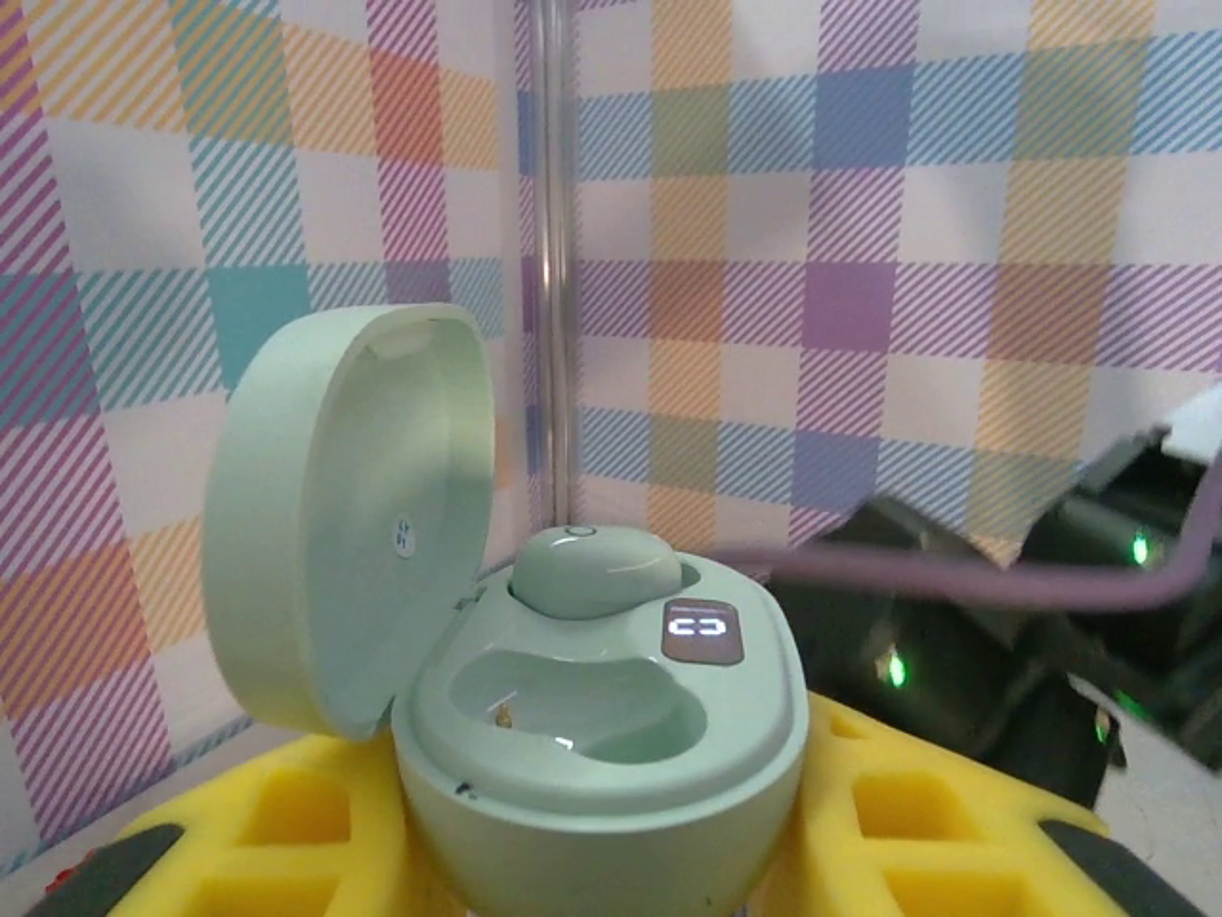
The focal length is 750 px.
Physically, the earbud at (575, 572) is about 2.0 centimetres in length.
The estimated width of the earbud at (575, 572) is 1.1 centimetres.
